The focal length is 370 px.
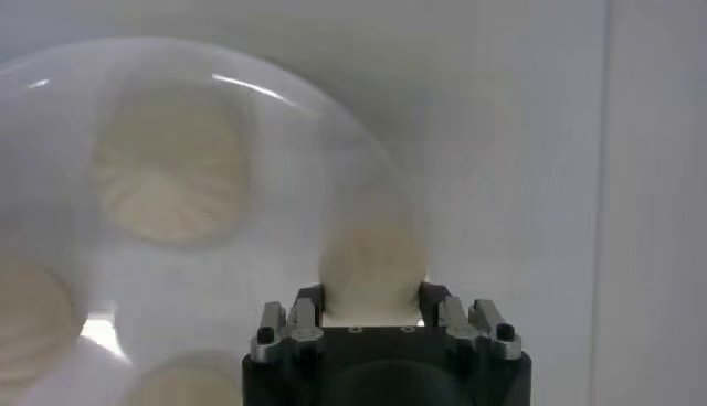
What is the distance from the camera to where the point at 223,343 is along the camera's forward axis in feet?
0.814

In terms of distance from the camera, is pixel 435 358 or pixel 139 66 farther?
pixel 139 66

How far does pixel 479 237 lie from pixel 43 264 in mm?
301

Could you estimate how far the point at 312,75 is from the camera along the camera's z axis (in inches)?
9.45

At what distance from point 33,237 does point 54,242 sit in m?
0.012

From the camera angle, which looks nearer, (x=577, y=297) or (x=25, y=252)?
(x=25, y=252)

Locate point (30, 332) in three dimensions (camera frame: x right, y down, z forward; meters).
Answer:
(-0.184, 0.069, 0.203)

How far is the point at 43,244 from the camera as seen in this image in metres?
0.229

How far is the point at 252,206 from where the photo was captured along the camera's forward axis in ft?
0.819

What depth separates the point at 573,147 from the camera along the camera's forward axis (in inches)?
12.21

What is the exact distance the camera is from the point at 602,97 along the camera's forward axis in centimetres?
32.0

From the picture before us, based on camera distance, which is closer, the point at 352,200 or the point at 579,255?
the point at 352,200

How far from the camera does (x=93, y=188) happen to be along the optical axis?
0.230 metres

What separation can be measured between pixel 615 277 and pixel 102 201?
413mm

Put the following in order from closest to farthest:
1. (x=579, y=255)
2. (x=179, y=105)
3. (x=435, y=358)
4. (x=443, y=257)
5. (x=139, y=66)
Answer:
1. (x=435, y=358)
2. (x=139, y=66)
3. (x=179, y=105)
4. (x=443, y=257)
5. (x=579, y=255)

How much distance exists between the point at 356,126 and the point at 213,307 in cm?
15.6

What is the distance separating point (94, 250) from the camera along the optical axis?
9.21 inches

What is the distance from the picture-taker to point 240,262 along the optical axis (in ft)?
0.822

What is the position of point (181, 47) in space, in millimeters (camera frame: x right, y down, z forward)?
(-99, -92, 204)

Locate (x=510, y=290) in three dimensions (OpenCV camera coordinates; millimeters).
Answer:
(125, 65, 294)

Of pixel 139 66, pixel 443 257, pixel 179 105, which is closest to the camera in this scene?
pixel 139 66

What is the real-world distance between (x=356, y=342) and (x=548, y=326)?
229mm

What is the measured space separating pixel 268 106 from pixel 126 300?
159mm
